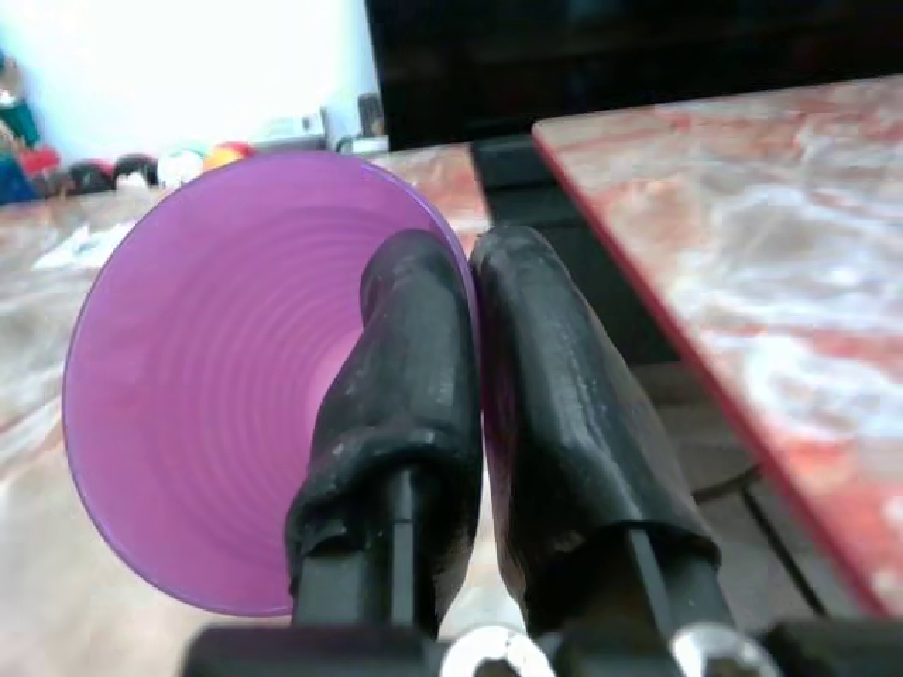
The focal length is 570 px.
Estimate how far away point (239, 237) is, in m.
0.115
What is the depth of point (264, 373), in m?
0.130
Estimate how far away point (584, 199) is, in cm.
55.4
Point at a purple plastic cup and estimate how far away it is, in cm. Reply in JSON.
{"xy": [217, 327], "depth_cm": 12.1}
